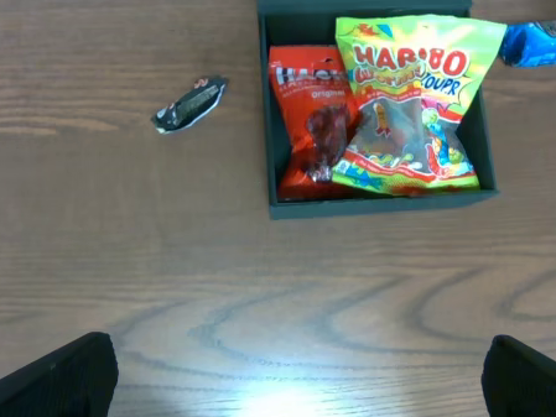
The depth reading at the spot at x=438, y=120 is 0.36 m.
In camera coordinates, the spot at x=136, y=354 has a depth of 0.39 m.
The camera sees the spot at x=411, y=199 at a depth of 0.34 m.
